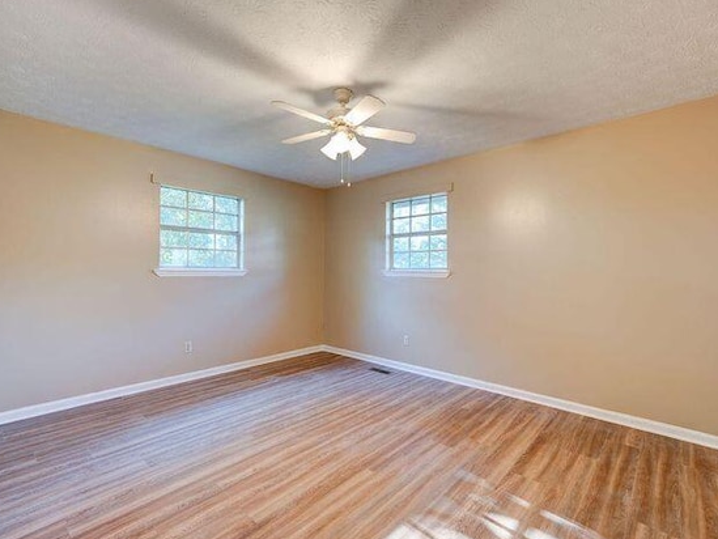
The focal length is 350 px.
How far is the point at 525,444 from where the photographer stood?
254 centimetres

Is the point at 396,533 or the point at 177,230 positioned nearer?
the point at 396,533

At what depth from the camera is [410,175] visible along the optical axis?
4.53 meters

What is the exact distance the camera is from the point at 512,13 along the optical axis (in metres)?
1.76

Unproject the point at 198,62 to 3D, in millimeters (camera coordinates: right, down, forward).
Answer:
(-1024, -1333, 2318)

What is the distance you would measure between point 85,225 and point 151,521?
9.39 feet

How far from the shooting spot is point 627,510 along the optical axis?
1.77 metres

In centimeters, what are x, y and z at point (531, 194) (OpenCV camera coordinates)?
(177, -76, 343)

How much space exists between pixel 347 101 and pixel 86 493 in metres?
3.00

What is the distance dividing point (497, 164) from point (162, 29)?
3.10 meters

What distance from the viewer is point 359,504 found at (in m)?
1.92

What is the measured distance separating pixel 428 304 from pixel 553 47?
9.56 feet

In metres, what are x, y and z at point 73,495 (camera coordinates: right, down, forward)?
(-1.63, 1.30, 2.09)

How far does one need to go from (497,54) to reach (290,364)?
420cm

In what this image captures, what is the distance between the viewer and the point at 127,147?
3766 millimetres

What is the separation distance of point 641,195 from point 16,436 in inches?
211

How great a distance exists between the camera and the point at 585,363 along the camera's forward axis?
10.0ft

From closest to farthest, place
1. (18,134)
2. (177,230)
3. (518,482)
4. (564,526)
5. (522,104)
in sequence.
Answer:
1. (564,526)
2. (518,482)
3. (522,104)
4. (18,134)
5. (177,230)

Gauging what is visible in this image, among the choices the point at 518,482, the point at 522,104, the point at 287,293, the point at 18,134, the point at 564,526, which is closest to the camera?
the point at 564,526

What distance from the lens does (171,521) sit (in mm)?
1841

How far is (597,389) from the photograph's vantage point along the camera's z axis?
117 inches

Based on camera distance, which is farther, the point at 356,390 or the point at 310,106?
the point at 356,390

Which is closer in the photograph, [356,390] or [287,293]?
[356,390]
